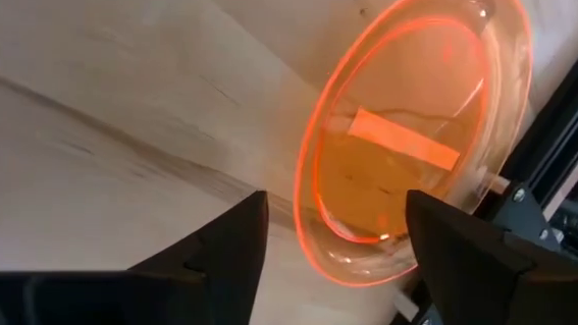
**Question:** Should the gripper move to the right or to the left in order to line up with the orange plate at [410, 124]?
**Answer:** Right.

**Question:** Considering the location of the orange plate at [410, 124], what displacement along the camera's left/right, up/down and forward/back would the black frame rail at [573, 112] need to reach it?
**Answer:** Left: 14.9 centimeters / down: 1.5 centimeters / back: 7.7 centimeters.

